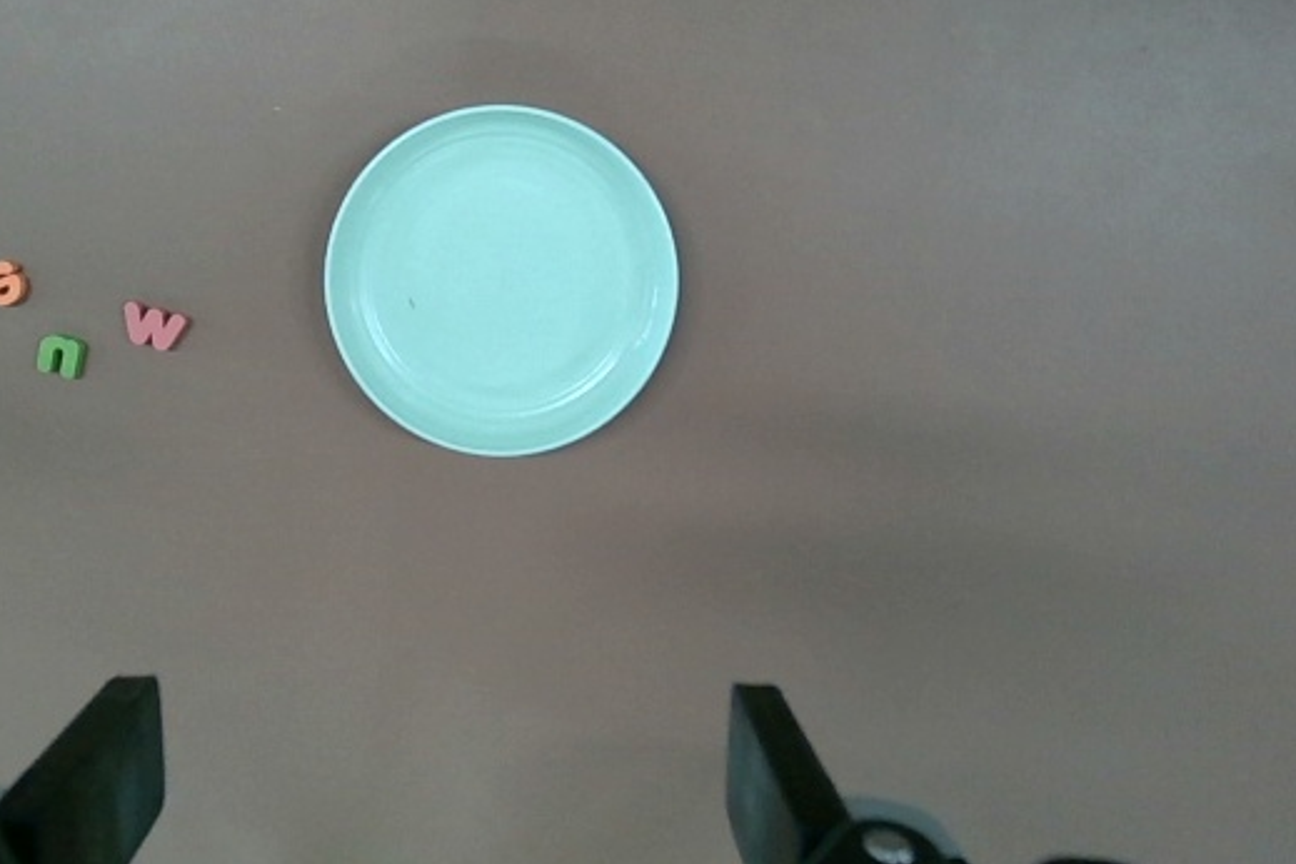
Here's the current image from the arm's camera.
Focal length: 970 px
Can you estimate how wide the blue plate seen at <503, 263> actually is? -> 0.197m
